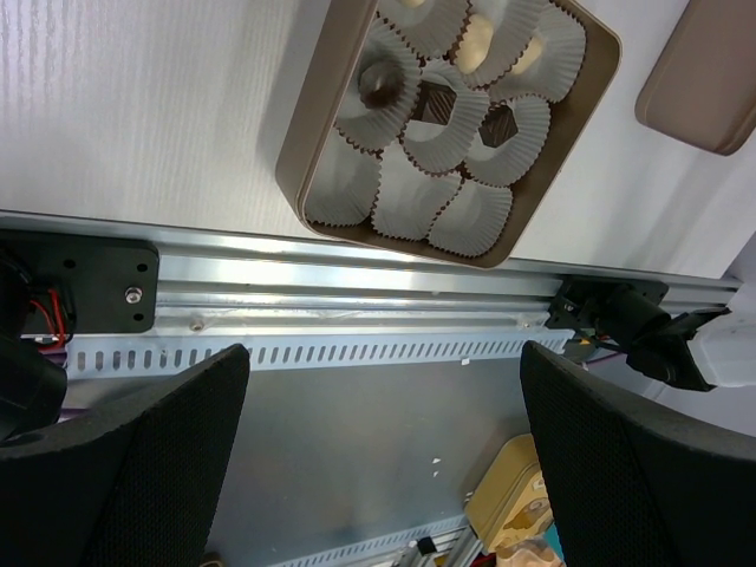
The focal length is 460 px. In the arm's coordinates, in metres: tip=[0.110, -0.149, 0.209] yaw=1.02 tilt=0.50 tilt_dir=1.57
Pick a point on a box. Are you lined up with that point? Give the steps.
Box: pixel (295, 150)
Where the gripper would land: (249, 149)
Offset right in the image ~ 0.025 m
Offset up in the image ~ 0.004 m
Image right, in the arm's axes = (cos(yaw), sin(yaw)) = (cos(1.02), sin(1.02)) = (0.523, 0.852)
Image up, in the arm's axes = (-sin(yaw), cos(yaw)) = (-0.852, 0.523)
Move = offset right * image right + offset up * image up = 0.025 * (0.523, 0.852) + 0.004 * (-0.852, 0.523) = (0.010, 0.023) m
Goal = tip + move = (0.110, -0.149) + (0.010, 0.023) = (0.120, -0.126) m
Distance to move = sqrt(0.010**2 + 0.023**2) = 0.025 m
Lined up (within 0.02 m)? 0.025 >= 0.02, so no
